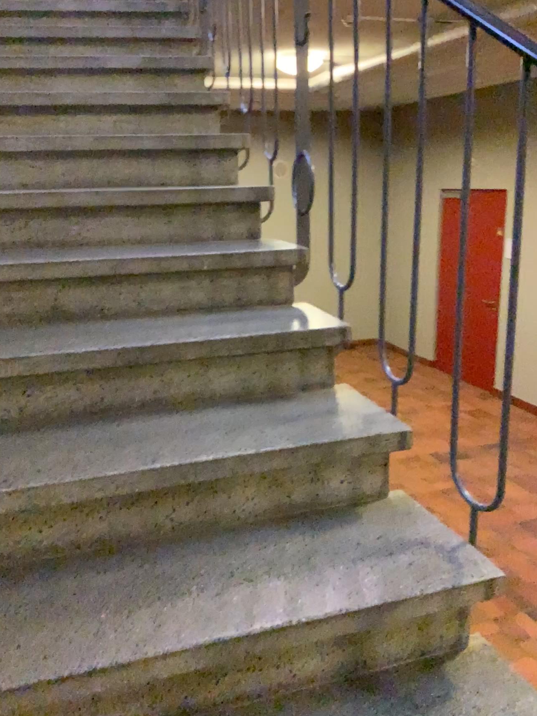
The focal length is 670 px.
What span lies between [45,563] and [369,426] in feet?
2.30

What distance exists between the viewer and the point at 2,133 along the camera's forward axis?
7.22 feet

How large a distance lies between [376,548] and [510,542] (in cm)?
346

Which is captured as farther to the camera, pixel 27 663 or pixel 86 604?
pixel 86 604

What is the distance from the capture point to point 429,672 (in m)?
1.20

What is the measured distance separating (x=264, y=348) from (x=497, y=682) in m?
0.84

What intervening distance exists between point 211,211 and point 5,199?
62 centimetres

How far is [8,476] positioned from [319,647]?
2.09 ft

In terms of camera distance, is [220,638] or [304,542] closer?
[220,638]

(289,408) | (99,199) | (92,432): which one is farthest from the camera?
(99,199)

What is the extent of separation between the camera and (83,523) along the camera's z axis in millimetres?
1286

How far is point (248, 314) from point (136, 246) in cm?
45

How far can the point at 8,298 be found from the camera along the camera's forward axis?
5.64 feet

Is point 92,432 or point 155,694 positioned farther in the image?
point 92,432

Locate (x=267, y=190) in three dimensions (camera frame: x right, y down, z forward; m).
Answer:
(0.00, -0.54, 2.11)

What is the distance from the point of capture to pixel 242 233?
2.08m

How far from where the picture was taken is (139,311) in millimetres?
1819

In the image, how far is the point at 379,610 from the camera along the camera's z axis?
44.9 inches

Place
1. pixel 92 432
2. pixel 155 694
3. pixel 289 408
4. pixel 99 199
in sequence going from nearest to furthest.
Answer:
1. pixel 155 694
2. pixel 92 432
3. pixel 289 408
4. pixel 99 199

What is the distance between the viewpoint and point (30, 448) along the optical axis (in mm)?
1354

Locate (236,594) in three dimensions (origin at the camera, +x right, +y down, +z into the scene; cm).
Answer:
(-6, 40, 115)

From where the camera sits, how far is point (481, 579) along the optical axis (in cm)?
120

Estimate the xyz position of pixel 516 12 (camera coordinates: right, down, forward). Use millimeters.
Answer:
(1412, -1969, 3767)
